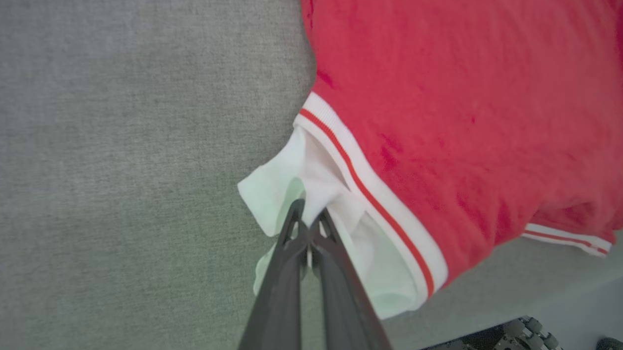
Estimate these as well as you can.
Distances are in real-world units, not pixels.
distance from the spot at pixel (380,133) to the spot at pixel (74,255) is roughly 175 mm
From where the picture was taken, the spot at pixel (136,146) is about 123 mm away.
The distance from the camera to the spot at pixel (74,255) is 119 mm.
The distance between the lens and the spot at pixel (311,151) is 122 mm.
